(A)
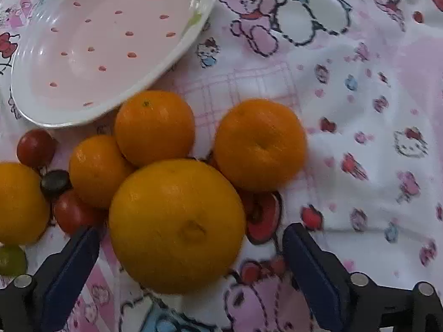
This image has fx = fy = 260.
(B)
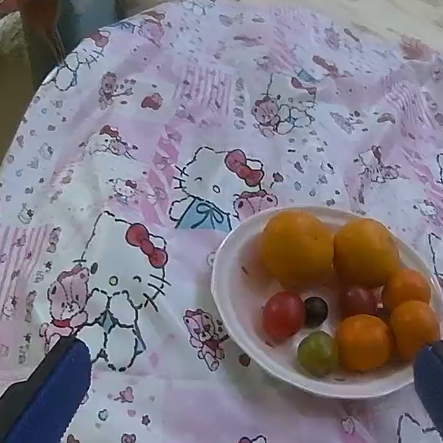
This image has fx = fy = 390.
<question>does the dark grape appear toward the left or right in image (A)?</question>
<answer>Left.</answer>
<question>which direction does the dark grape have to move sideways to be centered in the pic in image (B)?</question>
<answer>Left.</answer>
